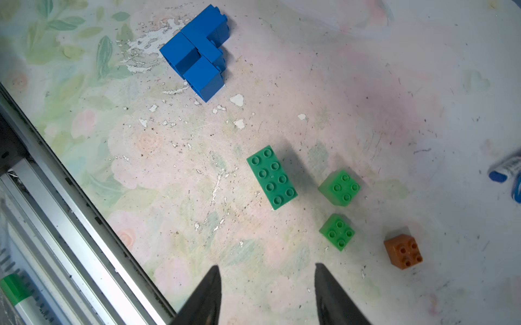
Tell me the width of one of the loose green bricks in the real world. Answer in a sentence.
The estimated width of one of the loose green bricks is 32mm.

